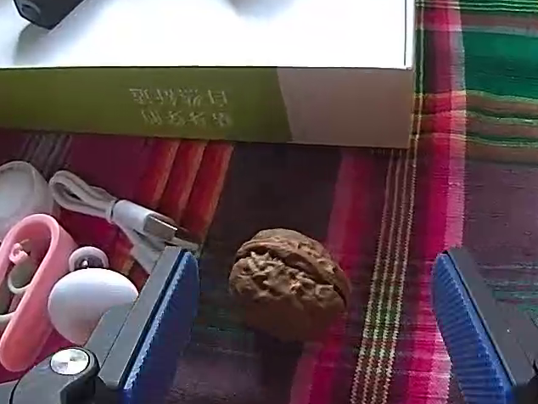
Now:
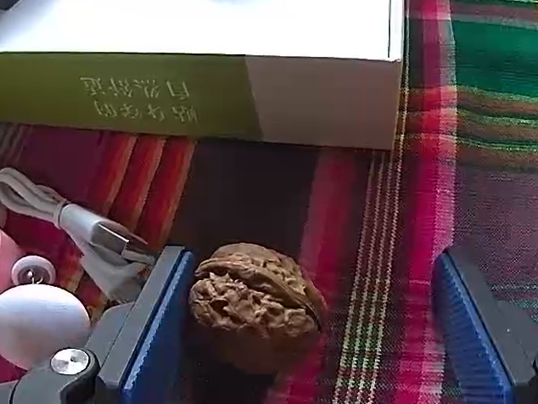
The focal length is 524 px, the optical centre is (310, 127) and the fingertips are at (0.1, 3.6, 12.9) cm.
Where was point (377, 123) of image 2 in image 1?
[394, 125]
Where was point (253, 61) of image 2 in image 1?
[283, 72]
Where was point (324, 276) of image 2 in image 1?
[348, 258]
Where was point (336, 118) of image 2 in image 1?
[357, 121]
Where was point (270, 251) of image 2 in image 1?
[302, 235]
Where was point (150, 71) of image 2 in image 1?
[190, 83]
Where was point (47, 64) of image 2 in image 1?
[91, 78]
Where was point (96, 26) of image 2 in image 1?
[135, 43]
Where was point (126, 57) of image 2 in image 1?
[165, 70]
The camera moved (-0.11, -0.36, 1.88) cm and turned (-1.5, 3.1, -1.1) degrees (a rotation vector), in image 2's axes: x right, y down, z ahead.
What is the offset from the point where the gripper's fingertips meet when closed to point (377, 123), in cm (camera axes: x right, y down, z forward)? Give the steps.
Match in image 1: (394, 125)
Lens distortion: too large to triangulate
Estimated depth: about 13.9 cm
Right of the camera = (x - centre x) * depth / focal length = (377 - 310) * 13.9 / 524 = 1.8 cm
Down from the camera = (y - centre y) * depth / focal length = (123 - 127) * 13.9 / 524 = -0.1 cm
From the fingertips = (right, down, depth) - fingertips = (1.8, -0.1, 13.9) - (0.1, 3.6, 12.9) = (1.7, -3.7, 1.0) cm
Between the fingers? no
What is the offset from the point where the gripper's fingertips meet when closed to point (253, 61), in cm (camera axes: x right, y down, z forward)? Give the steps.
Match in image 1: (283, 72)
Lens distortion: small
With the camera's turn undone = (283, 72) rotated by (1.5, -3.1, 1.1) degrees = (256, 57)
Parallax in y = 57 - 61 = -4 px, too small to triangulate
Estimated depth: about 12.6 cm
Right of the camera = (x - centre x) * depth / focal length = (253 - 310) * 12.6 / 524 = -1.4 cm
Down from the camera = (y - centre y) * depth / focal length = (61 - 127) * 12.6 / 524 = -1.6 cm
From the fingertips = (right, down, depth) - fingertips = (-1.4, -1.6, 12.6) - (0.1, 3.6, 12.9) = (-1.5, -5.2, -0.3) cm
Between the fingers? no
